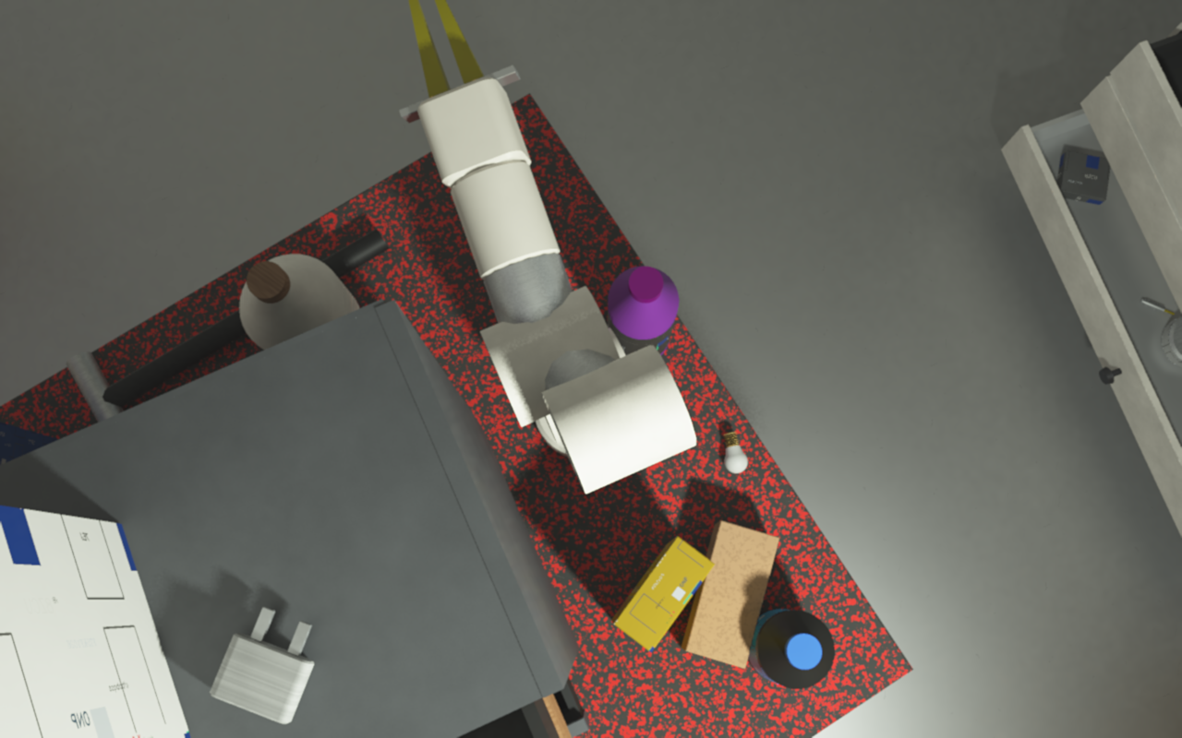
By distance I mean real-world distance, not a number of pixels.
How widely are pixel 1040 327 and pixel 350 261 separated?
1.283 m

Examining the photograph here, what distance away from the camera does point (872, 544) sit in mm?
1937

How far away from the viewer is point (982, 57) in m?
2.098

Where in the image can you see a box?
(662, 593)

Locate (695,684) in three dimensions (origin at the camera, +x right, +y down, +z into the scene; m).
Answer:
(0.102, 0.309, 1.154)

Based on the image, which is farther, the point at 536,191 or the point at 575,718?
the point at 575,718

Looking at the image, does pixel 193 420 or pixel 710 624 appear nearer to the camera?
pixel 193 420

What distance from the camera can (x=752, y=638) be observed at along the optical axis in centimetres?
109.8

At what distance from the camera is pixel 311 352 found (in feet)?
2.246

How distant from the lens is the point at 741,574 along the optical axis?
43.69 inches

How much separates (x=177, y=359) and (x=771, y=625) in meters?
0.642

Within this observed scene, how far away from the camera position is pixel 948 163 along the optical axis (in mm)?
2061

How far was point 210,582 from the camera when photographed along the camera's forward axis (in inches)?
25.99

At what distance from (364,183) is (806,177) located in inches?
30.39

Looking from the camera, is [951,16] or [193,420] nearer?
[193,420]

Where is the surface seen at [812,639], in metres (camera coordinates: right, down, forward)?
(0.191, 0.234, 1.021)

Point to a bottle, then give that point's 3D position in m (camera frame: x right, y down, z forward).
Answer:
(643, 309), at (0.046, -0.053, 1.048)

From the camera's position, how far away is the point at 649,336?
108.4 centimetres

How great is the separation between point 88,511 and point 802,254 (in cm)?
153.5
